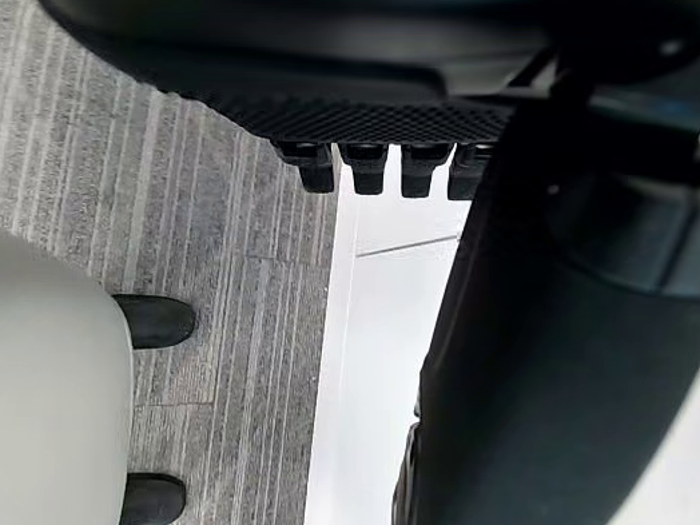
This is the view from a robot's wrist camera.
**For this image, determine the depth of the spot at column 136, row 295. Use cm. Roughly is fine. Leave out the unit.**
55

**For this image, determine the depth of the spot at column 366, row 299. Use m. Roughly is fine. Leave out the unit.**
0.52

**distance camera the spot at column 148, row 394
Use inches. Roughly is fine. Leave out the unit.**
22

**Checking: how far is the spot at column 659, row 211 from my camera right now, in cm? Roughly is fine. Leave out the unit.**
3

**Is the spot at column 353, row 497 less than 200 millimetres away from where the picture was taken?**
No.

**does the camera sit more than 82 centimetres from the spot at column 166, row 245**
No.

